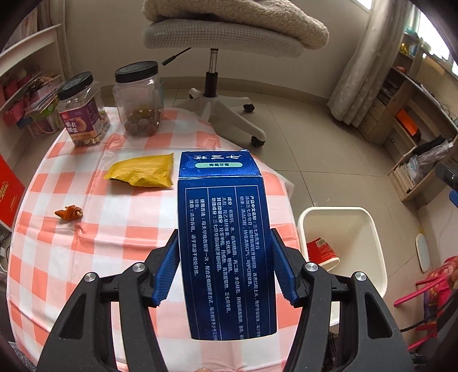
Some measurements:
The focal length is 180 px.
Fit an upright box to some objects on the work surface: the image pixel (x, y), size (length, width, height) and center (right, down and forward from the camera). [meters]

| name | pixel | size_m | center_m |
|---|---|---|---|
| yellow snack packet | [154, 171] | [0.131, 0.066, 0.022] | [-0.163, -0.024, 0.288] |

